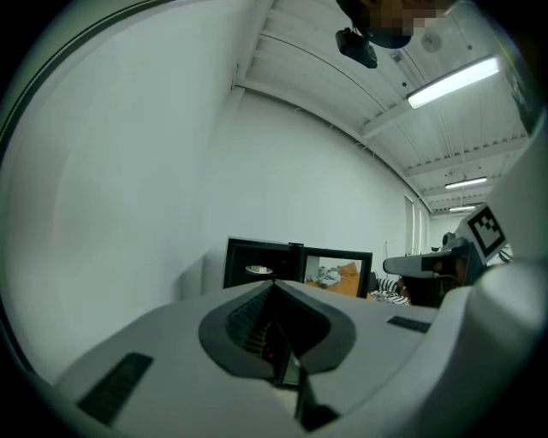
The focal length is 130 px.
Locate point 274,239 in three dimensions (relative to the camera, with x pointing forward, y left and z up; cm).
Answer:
(117.3, -0.4, -19.4)

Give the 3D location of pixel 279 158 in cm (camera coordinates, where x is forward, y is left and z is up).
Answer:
(127.4, -5.8, 61.9)

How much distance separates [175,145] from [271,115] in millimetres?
1265

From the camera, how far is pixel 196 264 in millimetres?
902

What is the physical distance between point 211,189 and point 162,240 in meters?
0.619

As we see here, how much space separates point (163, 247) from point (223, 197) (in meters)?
0.626

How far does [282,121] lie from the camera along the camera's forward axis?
1344 millimetres

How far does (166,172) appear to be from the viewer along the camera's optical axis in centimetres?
48.3

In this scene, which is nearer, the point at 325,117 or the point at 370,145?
the point at 325,117

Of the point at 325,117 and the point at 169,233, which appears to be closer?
the point at 169,233

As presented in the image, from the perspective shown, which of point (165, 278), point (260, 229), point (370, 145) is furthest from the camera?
point (370, 145)

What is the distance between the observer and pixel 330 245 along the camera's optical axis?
1.378 m

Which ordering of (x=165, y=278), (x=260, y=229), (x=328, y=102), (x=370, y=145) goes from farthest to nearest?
(x=370, y=145) > (x=328, y=102) > (x=260, y=229) > (x=165, y=278)

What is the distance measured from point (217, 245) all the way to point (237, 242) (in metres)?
0.524

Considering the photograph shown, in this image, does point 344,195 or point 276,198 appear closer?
point 276,198

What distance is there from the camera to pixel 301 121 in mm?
1439

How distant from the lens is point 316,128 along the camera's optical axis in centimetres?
150.4

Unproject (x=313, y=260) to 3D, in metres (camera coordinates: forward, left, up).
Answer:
(0.649, -0.211, -0.225)

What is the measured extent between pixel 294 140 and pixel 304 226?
3.245 ft

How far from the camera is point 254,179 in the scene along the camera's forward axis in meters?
1.168

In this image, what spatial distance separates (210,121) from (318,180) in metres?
1.245

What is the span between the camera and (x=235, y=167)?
1.118m

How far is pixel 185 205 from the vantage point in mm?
795
